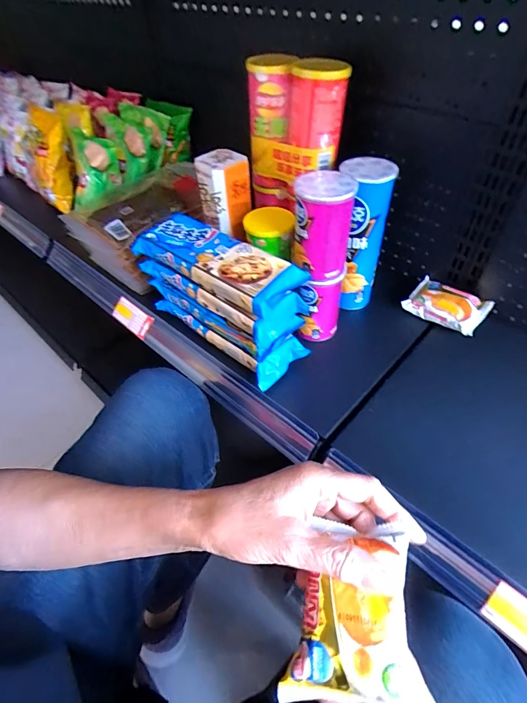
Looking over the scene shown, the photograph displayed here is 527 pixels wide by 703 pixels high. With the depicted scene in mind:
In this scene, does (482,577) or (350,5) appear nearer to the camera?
(482,577)

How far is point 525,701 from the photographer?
0.878 ft

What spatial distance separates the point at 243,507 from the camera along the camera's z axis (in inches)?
10.04

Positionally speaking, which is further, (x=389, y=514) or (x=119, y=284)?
(x=119, y=284)

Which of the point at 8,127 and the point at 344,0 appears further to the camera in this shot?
the point at 8,127

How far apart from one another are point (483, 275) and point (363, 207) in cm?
22.3

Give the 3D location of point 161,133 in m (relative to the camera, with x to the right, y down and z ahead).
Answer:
(-0.205, -0.439, 0.756)

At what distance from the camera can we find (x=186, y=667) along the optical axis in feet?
2.091

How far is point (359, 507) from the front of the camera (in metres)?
0.286

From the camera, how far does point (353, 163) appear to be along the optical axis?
1.617 ft

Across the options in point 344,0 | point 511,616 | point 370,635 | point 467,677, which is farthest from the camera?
point 344,0

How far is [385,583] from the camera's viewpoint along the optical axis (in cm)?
23.0

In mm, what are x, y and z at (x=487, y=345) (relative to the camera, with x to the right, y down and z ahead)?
(326, -9, 545)

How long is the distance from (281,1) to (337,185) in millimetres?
368

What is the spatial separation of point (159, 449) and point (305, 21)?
634mm

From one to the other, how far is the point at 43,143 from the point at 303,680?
92.3 cm

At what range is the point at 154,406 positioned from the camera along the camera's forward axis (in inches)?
16.55

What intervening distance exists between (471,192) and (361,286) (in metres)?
0.187

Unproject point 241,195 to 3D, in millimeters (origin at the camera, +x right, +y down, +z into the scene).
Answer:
(-31, -220, 530)

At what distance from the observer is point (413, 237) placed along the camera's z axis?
60.1 centimetres

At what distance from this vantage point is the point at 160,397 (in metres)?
0.424

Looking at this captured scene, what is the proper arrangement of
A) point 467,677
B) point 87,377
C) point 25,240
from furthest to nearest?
point 87,377, point 25,240, point 467,677

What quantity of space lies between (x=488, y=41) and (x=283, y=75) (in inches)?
9.01
